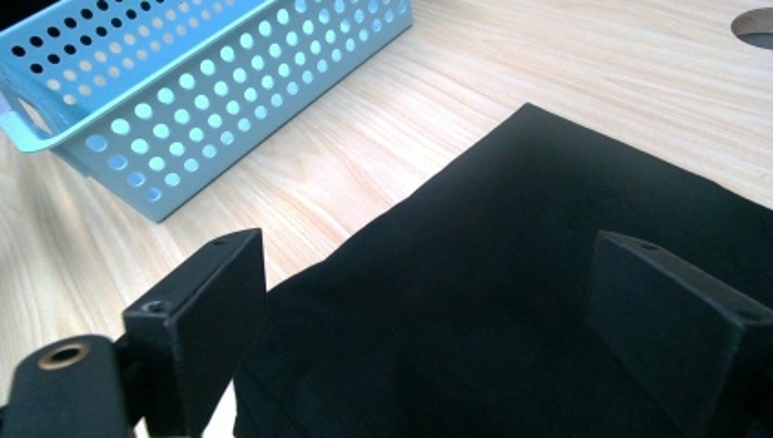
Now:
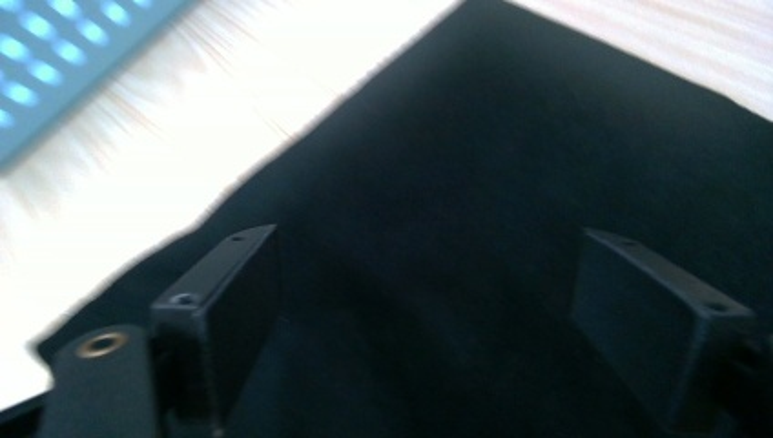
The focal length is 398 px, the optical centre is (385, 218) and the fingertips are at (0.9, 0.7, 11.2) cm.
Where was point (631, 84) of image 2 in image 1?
[645, 171]
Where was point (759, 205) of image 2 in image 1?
[744, 255]
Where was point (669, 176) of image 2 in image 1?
[677, 235]
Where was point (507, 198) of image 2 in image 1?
[557, 248]
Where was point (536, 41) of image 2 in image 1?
[573, 139]
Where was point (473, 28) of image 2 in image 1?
[526, 128]
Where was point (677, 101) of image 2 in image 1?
[679, 184]
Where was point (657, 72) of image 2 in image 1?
[663, 163]
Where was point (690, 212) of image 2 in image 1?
[694, 260]
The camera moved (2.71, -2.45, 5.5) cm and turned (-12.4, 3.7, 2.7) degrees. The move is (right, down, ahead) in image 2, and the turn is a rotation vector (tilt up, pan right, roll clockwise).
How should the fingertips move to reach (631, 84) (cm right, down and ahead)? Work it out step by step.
In image 1: (645, 171)
Lens distortion: small
Without the rotation = (645, 171) rotated by (12.4, -3.7, -2.7) degrees = (618, 72)
Shift in x = 618 - 631 = -13 px
Pixels from centre = 618 - 385 = 233 px
Depth = (focal length * move right - pixels from centre * move ahead) / shift = (398 * 2.71 - 233 * 5.5) / (-13) = (1078.58 - 1281.5) / (-13) = -202.92 / (-13) = 15.6 cm
Right of the camera = (x - centre x) * depth / focal length = (631 - 385) * 15.6 / 398 = 9.6 cm
Down from the camera = (y - centre y) * depth / focal length = (84 - 218) * 15.6 / 398 = -5.3 cm
From the fingertips = (right, down, depth) - fingertips = (9.6, -5.3, 15.6) - (0.9, 0.7, 11.2) = (8.7, -6.0, 4.4) cm
Between the fingers? no
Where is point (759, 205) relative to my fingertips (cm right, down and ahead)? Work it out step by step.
In image 1: (744, 255)
Lens distortion: small
Without the rotation = (744, 255) rotated by (12.4, -3.7, -2.7) degrees = (702, 153)
Shift in x = 702 - 759 = -57 px
Pixels from centre = 702 - 385 = 317 px
Depth = (focal length * move right - pixels from centre * move ahead) / shift = (398 * 2.71 - 317 * 5.5) / (-57) = (1078.58 - 1743.5) / (-57) = -664.92 / (-57) = 11.7 cm
Right of the camera = (x - centre x) * depth / focal length = (759 - 385) * 11.7 / 398 = 11.0 cm
Down from the camera = (y - centre y) * depth / focal length = (205 - 218) * 11.7 / 398 = -0.4 cm
From the fingertips = (right, down, depth) - fingertips = (11.0, -0.4, 11.7) - (0.9, 0.7, 11.2) = (10.1, -1.1, 0.5) cm
Between the fingers? no
